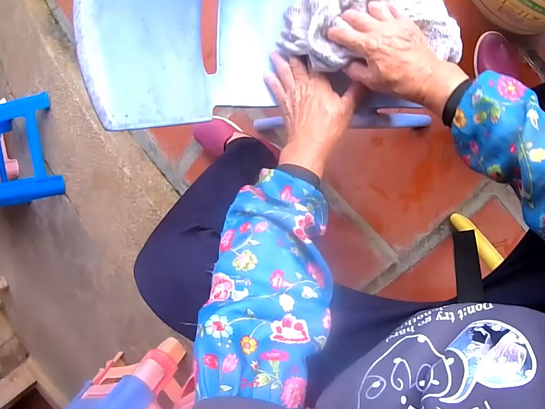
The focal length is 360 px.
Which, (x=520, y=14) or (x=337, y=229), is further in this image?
(x=337, y=229)

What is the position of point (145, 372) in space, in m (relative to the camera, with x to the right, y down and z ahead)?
(-0.314, 0.398, 0.754)

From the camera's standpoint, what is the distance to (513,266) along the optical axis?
1.117 ft

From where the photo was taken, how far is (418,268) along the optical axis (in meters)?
0.730

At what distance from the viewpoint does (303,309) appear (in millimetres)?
313

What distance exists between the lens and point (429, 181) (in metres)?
0.682

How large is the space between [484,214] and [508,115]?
48.1 centimetres

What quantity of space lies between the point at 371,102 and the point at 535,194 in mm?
242

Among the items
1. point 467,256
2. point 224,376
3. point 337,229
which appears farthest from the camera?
point 337,229

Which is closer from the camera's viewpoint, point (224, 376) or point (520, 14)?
point (224, 376)

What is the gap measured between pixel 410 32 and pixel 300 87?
15.6 centimetres

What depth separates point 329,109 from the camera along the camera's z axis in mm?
419

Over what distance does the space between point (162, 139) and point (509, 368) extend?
864 mm

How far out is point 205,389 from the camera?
253 millimetres

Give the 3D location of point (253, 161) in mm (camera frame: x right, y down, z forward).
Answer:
(-33, -72, 614)

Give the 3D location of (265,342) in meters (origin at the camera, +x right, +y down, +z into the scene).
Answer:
(-0.009, 0.115, 0.287)

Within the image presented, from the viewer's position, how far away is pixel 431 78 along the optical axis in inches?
12.63

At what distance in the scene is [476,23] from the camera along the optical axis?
0.558m

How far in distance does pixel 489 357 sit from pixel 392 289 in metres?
0.580

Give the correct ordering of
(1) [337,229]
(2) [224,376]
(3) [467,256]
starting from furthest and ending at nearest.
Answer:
(1) [337,229] > (3) [467,256] > (2) [224,376]

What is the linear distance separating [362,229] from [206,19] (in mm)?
525

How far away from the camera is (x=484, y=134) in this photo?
281 millimetres
